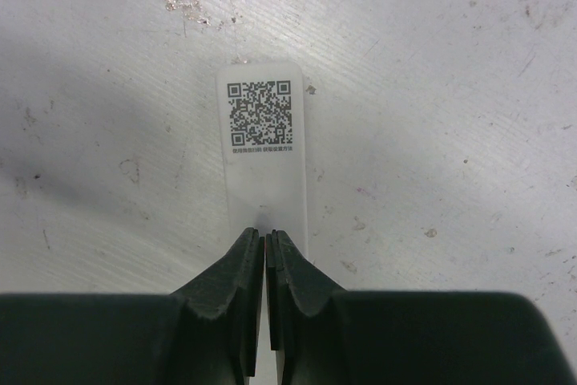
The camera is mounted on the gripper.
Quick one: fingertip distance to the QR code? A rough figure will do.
Something like 56 millimeters.
